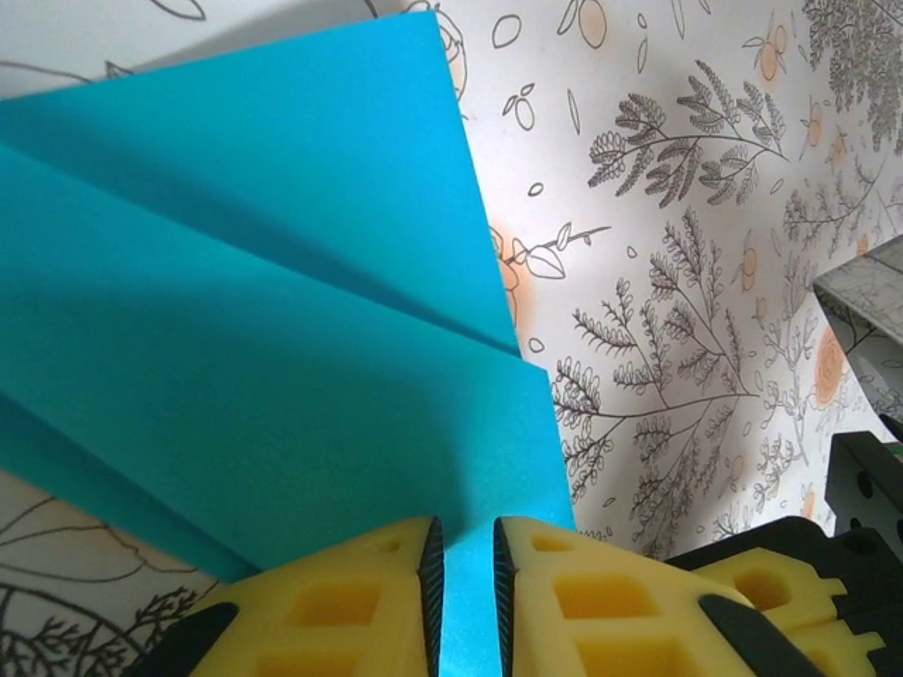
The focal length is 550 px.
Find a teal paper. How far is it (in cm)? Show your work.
Location: (297, 415)
Endpoints: (191, 523), (314, 281)
Size in the image = √((314 − 191)² + (523 − 281)²) = 271 px
Actual size ≈ 3.4 cm
Depth = focal length × actual size ÷ size in the image = 550 × 3.4 ÷ 271 = 6.9 cm
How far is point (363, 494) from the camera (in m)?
0.08
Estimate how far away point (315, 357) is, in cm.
7.6
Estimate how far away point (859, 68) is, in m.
0.22
